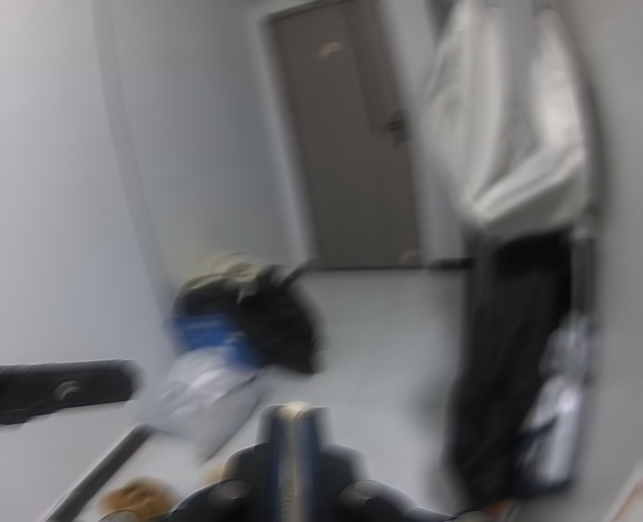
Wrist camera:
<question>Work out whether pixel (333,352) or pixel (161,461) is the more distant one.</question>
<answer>Pixel (333,352).</answer>
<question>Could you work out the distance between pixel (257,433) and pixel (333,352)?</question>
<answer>Roughly 0.58 m.</answer>
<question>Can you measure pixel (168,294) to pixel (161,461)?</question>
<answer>Roughly 0.69 m.</answer>
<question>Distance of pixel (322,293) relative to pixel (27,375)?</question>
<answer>Roughly 2.29 m.</answer>
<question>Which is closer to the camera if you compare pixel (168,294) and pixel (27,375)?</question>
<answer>Pixel (27,375).</answer>
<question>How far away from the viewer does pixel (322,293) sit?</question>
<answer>Roughly 2.36 m.</answer>
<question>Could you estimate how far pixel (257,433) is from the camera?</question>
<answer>Roughly 1.15 m.</answer>
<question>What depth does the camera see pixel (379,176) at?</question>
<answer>Roughly 2.41 m.</answer>
